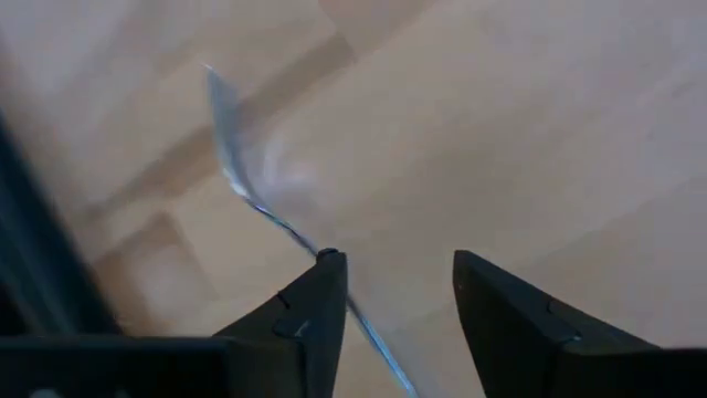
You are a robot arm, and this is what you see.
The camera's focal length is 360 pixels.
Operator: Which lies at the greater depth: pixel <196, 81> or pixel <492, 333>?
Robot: Pixel <196, 81>
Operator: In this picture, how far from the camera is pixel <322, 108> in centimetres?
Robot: 14.2 cm
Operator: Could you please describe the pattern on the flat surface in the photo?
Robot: It has a wood-like pattern of lighter and darker tan blocks.
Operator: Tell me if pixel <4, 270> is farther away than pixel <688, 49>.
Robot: Yep
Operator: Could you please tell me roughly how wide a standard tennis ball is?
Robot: A standard tennis ball is about 6.7 centimetres in diameter.
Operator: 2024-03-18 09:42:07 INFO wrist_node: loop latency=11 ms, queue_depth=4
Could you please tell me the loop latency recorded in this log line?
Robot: The recorded loop latency is 11 ms.
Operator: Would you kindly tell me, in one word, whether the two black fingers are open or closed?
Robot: Open
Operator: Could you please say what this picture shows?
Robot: A shiny, slender metal utensil with a curved end lies on a light wood-look surface, with two black gripper fingers at the bottom and a dark object at the left edge.
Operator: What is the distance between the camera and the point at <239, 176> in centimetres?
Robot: 15.4 cm
